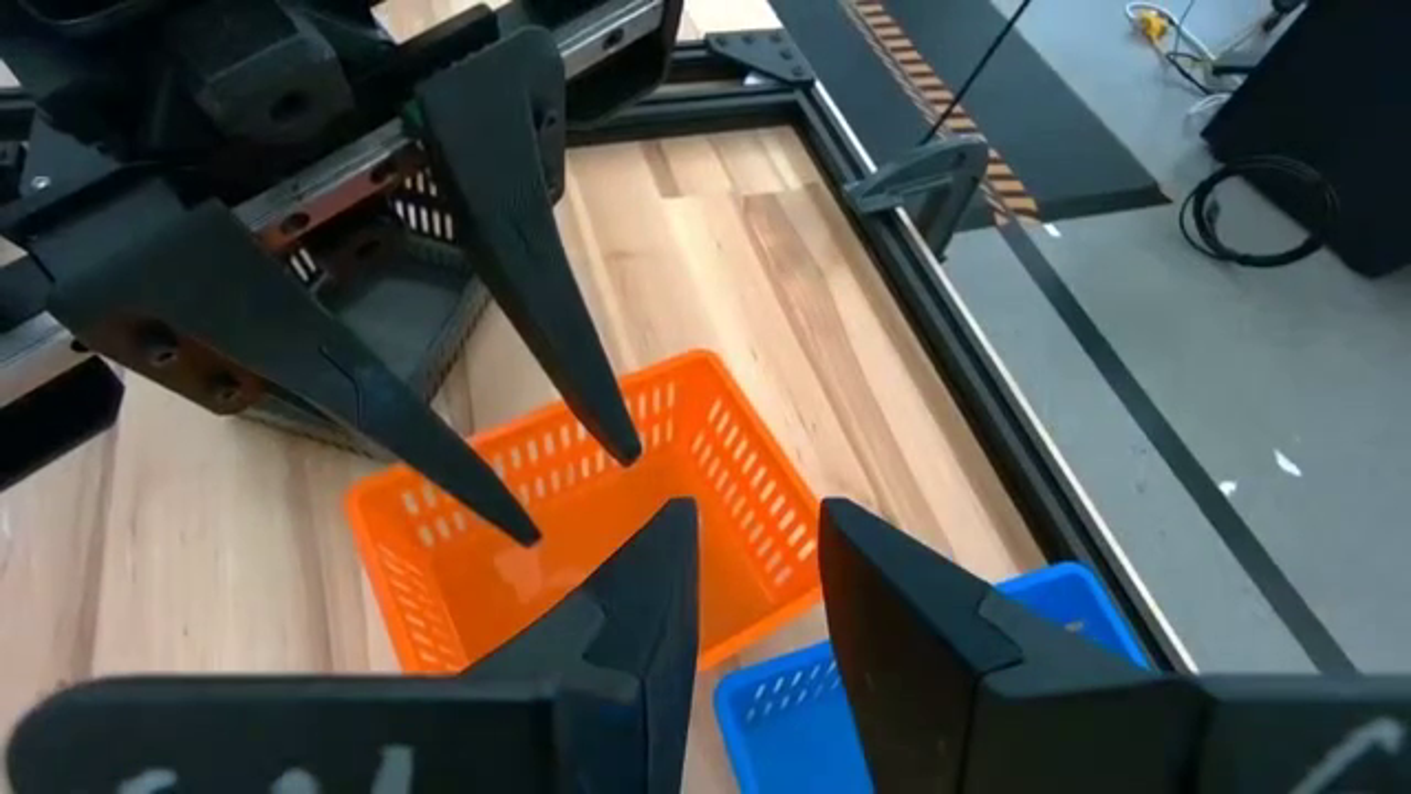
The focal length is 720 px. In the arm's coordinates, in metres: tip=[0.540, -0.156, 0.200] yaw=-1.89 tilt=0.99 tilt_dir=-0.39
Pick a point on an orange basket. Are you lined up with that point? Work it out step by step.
Orange basket: at (464, 585)
Going straight down, the gripper lands at: (670, 761)
Offset right in the image: about -0.087 m
Offset up in the image: about 0.064 m
Image right, in the arm's axes = (cos(yaw), sin(yaw)) = (cos(-1.89), sin(-1.89)) = (-0.314, -0.949)
Image up, in the arm's axes = (-sin(yaw), cos(yaw)) = (0.949, -0.314)
Move = offset right * image right + offset up * image up = -0.087 * (-0.314, -0.949) + 0.064 * (0.949, -0.314) = (0.088, 0.062) m
Target = tip + move = (0.540, -0.156) + (0.088, 0.062) = (0.628, -0.094) m
Length of the move = sqrt(0.088^2 + 0.062^2) = 0.108 m
Lined up (within 0.02 m)? 0.108 >= 0.02, so no
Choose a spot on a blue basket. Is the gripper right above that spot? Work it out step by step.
Blue basket: at (781, 702)
Going straight down, the gripper lands at: (670, 761)
Offset right in the image: about 0.040 m
Offset up in the image: about 0.017 m
Image right, in the arm's axes = (cos(yaw), sin(yaw)) = (cos(-1.89), sin(-1.89)) = (-0.314, -0.949)
Image up, in the arm's axes = (-sin(yaw), cos(yaw)) = (0.949, -0.314)
Move = offset right * image right + offset up * image up = 0.040 * (-0.314, -0.949) + 0.017 * (0.949, -0.314) = (0.004, -0.043) m
Target = tip + move = (0.540, -0.156) + (0.004, -0.043) = (0.544, -0.199) m
Length of the move = sqrt(0.004^2 + (-0.043)^2) = 0.043 m
Lined up (within 0.02 m)? 0.043 >= 0.02, so no
